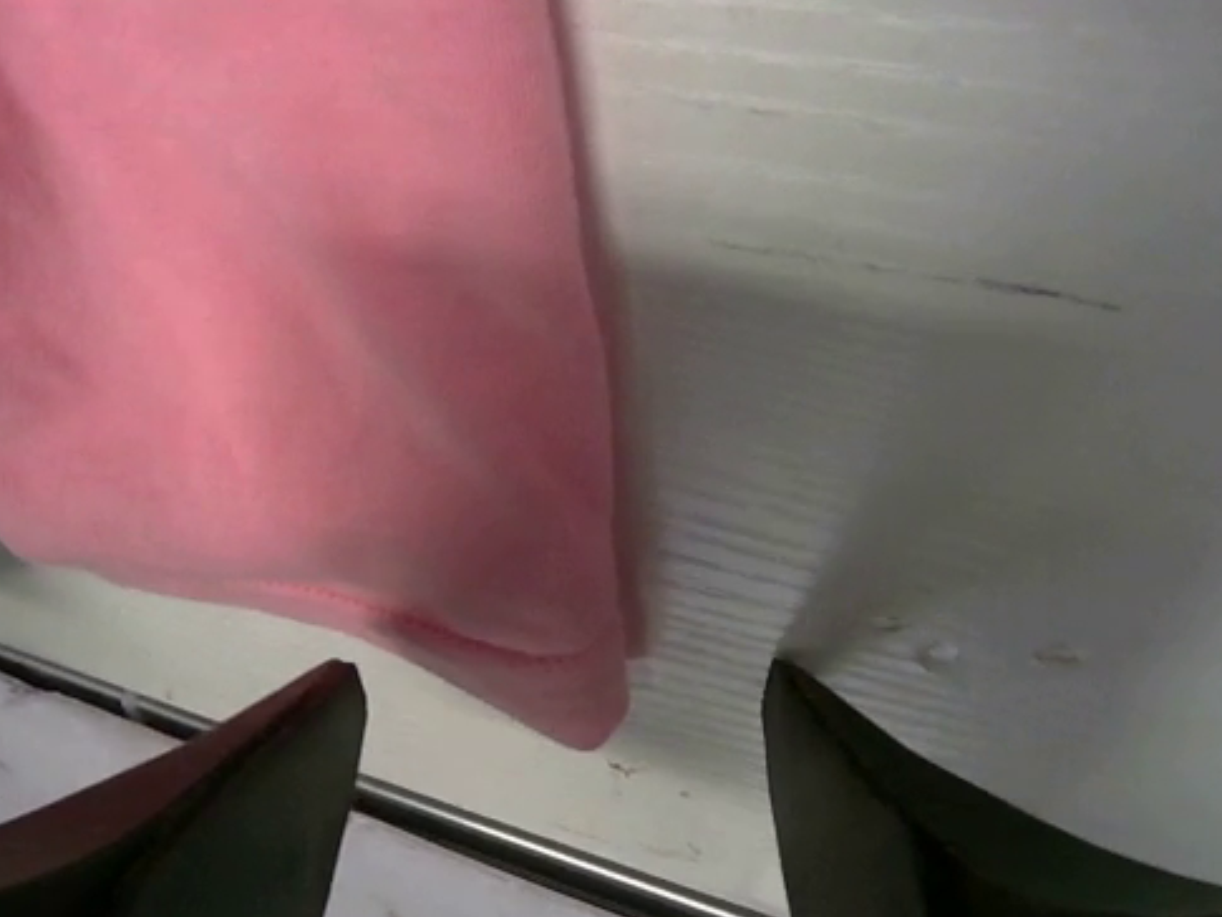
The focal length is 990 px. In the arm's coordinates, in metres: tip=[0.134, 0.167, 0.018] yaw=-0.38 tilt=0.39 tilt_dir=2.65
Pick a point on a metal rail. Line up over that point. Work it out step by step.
Metal rail: pixel (558, 862)
Going straight down, the gripper lands at: (563, 681)
Gap right in the image: about -0.009 m
Gap up in the image: about -0.090 m
Image right, in the arm's axes = (cos(yaw), sin(yaw)) = (cos(-0.38), sin(-0.38)) = (0.929, -0.371)
Image up, in the arm's axes = (-sin(yaw), cos(yaw)) = (0.371, 0.929)
Move = gap right * image right + gap up * image up = -0.009 * (0.929, -0.371) + (-0.090) * (0.371, 0.929) = (-0.042, -0.080) m
Target = tip + move = (0.134, 0.167) + (-0.042, -0.080) = (0.092, 0.087) m
Length of the move = sqrt((-0.042)^2 + (-0.080)^2) = 0.090 m
Lined up before moving (within 0.02 m)? 0.090 >= 0.02, so no
